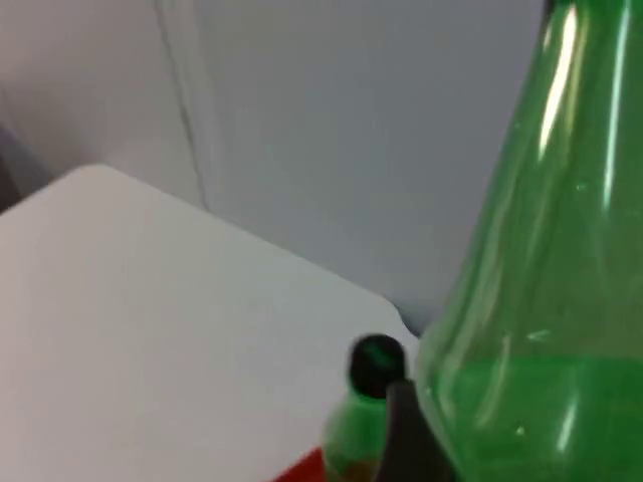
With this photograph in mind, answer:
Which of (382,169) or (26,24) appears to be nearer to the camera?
(382,169)

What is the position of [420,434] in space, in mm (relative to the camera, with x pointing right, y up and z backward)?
(15, -27, -94)

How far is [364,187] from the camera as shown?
57.4cm

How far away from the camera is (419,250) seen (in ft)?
1.91

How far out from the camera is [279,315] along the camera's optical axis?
645 millimetres

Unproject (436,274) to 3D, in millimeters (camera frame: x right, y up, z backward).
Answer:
(112, -16, -590)

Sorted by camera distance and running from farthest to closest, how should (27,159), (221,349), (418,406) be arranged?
(27,159)
(221,349)
(418,406)

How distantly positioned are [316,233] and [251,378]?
0.17 m

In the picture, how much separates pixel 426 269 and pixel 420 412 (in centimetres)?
49.8

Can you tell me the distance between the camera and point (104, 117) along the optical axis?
0.78 meters

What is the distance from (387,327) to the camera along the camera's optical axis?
0.63 metres

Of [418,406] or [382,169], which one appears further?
[382,169]

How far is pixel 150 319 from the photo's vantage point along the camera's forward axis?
0.65m

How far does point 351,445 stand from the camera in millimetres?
341

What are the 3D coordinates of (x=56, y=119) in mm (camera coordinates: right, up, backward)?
(-368, 194, -864)

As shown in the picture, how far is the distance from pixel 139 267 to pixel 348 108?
32.3cm

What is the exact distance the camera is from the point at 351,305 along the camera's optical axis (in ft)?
2.14

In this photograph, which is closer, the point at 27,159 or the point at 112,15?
the point at 112,15

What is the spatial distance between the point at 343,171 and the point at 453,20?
0.19 metres

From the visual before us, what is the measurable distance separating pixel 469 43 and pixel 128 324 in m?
0.43

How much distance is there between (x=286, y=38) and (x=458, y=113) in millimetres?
162

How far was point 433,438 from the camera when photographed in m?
0.09

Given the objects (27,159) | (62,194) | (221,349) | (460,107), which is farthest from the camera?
(27,159)
